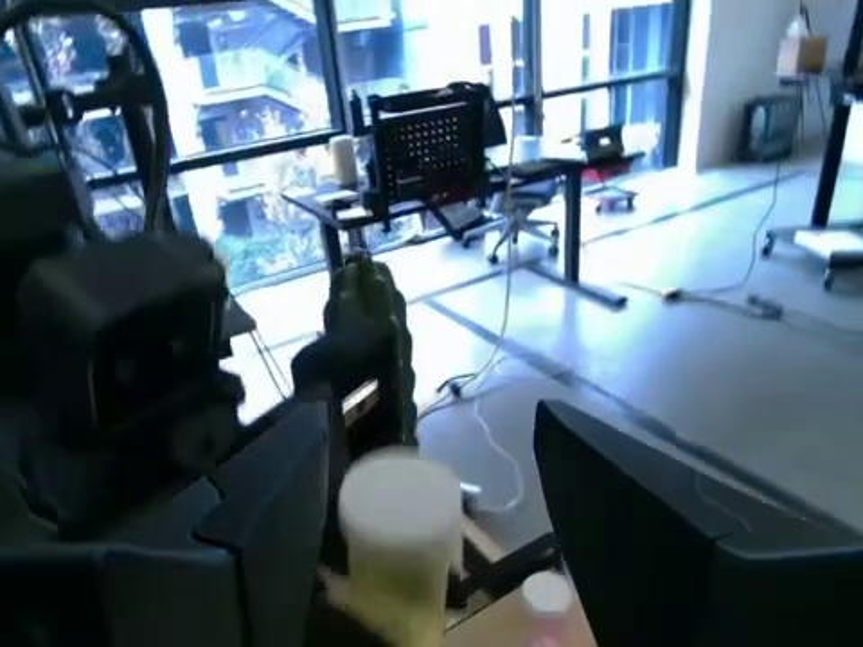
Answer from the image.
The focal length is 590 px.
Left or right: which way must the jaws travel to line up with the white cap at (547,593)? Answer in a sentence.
With the gripper as reference, the white cap at (547,593) sits to the right.
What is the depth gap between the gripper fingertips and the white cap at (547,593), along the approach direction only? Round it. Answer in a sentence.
Looking down the gripper's axis, the fingertips are behind the white cap at (547,593) by 6 inches.
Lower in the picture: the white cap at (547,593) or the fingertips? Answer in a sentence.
The white cap at (547,593) is lower in the picture.
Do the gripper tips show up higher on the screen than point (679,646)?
Yes.
